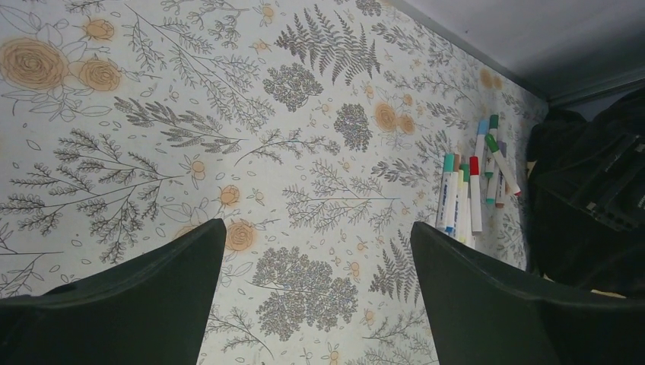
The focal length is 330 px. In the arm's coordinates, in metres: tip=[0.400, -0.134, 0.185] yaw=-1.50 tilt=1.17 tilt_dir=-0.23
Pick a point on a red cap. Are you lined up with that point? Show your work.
Red cap: at (473, 157)
Spot straight below the gripper: (210, 239)
Gap right in the image ≈ 0.382 m
Gap up in the image ≈ 0.133 m
Image right, in the arm's axes = (cos(yaw), sin(yaw)) = (cos(-1.50), sin(-1.50)) = (0.071, -0.997)
Image up, in the arm's axes = (-sin(yaw), cos(yaw)) = (0.997, 0.071)
Move = gap right × image right + gap up × image up = 0.382 × (0.071, -0.997) + 0.133 × (0.997, 0.071) = (0.160, -0.371) m
Target = tip + move = (0.400, -0.134) + (0.160, -0.371) = (0.560, -0.505) m
Distance to move = √(0.160² + (-0.371)²) = 0.404 m
Lined up (within 0.02 m)? 0.404 ≥ 0.02, so no
